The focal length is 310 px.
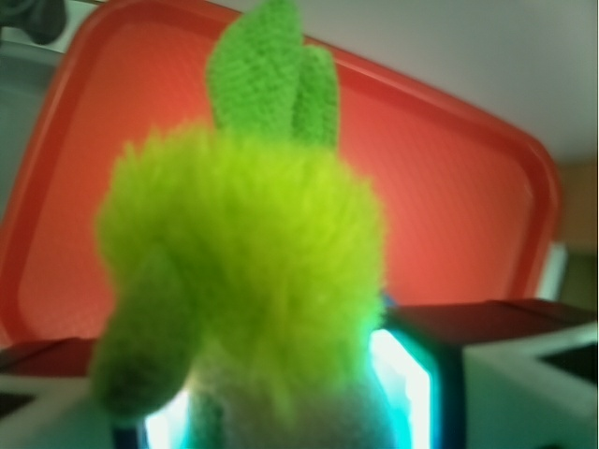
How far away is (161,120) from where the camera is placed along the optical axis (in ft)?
0.72

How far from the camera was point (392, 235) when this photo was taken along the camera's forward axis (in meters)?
0.23

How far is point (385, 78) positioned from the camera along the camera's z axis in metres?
0.22

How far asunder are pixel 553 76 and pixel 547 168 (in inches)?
3.35

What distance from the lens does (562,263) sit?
0.784 feet

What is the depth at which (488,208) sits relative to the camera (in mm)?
235

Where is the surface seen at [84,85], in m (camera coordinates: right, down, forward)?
(-0.146, -0.105, 0.214)

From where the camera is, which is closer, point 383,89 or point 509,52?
point 509,52

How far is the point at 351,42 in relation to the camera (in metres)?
0.21

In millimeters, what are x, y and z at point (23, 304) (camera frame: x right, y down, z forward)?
(-193, 56, 213)

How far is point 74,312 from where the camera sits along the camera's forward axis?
0.705ft

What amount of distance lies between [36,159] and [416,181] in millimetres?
274

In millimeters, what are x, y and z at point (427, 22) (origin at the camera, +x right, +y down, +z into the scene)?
(85, -123, 174)

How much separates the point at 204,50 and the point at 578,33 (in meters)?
0.23

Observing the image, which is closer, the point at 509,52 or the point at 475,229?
the point at 509,52

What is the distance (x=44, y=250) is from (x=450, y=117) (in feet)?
1.03

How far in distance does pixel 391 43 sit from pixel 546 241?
19.2 centimetres

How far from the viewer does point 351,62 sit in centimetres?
21.6

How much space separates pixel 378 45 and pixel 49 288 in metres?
0.29

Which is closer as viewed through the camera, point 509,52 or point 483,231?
point 509,52

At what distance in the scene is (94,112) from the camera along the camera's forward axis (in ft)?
0.70
